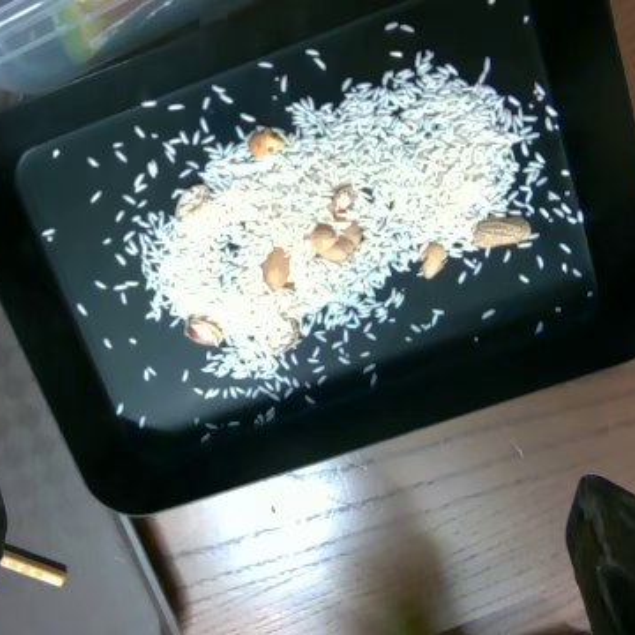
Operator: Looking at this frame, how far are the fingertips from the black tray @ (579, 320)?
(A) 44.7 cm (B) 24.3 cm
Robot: B
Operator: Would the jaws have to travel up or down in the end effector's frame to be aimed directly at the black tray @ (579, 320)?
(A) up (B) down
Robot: B
